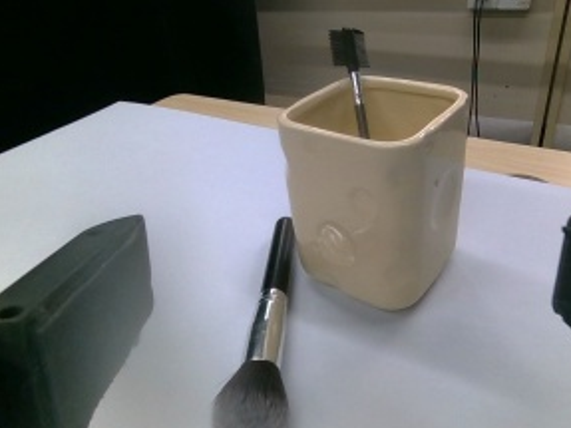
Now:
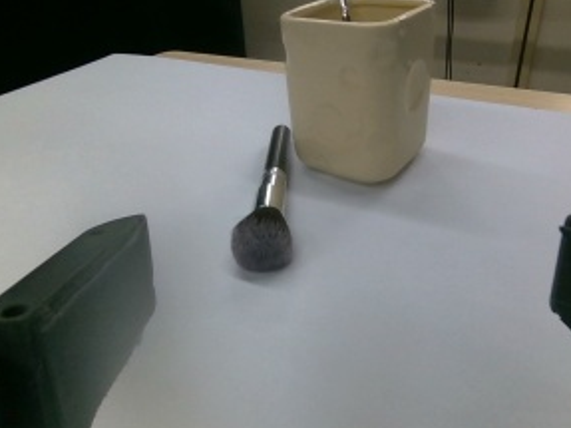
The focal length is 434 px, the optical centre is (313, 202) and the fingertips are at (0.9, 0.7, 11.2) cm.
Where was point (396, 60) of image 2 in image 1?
[420, 182]
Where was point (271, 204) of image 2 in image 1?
[264, 355]
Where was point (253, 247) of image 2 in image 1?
out of view
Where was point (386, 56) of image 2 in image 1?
[408, 180]
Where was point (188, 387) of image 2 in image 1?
out of view
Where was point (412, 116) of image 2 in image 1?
[440, 228]
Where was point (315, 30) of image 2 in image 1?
[321, 143]
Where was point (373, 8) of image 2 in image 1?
[392, 95]
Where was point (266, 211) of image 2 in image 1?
[257, 372]
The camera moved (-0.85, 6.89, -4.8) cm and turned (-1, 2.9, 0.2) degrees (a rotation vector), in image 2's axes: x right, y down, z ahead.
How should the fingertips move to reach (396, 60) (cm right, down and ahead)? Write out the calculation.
Match in image 1: (420, 182)
Lens distortion: small
Without the rotation = (420, 182) rotated by (1, -2.9, -0.2) degrees = (397, 174)
Disparity in y = 174 - 60 = 114 px
Pixels from centre = 174 - 202 = -28 px
Depth = (focal length × move down - pixels from centre × move ahead) / disparity = (434 × 6.89 - (-28) × (-4.8)) / 114 = (2990.26 - 134.4) / 114 = 2855.86 / 114 = 25.1 cm
Right of the camera = (x - centre x) × depth / focal length = (396 - 313) × 25.1 / 434 = 4.8 cm
Down from the camera = (y - centre y) × depth / focal length = (60 - 202) × 25.1 / 434 = -8.2 cm
From the fingertips = (right, down, depth) - fingertips = (4.8, -8.2, 25.1) - (0.9, 0.7, 11.2) = (3.9, -8.9, 13.9) cm
Between the fingers? no
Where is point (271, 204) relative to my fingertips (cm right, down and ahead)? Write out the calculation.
Match in image 1: (264, 355)
Lens distortion: small
Without the rotation = (264, 355) rotated by (1, -2.9, -0.2) degrees = (242, 348)
Disparity in y = 348 - 204 = 144 px
Pixels from centre = 348 - 202 = 146 px
Depth = (focal length × move down - pixels from centre × move ahead) / disparity = (434 × 6.89 - 146 × (-4.8)) / 144 = (2990.26 - (-700.8)) / 144 = 3691.06 / 144 = 25.6 cm
Right of the camera = (x - centre x) × depth / focal length = (271 - 313) × 25.6 / 434 = -2.5 cm
Down from the camera = (y - centre y) × depth / focal length = (204 - 202) × 25.6 / 434 = 0.1 cm
From the fingertips = (right, down, depth) - fingertips = (-2.5, 0.1, 25.6) - (0.9, 0.7, 11.2) = (-3.4, -0.6, 14.4) cm
Between the fingers? no
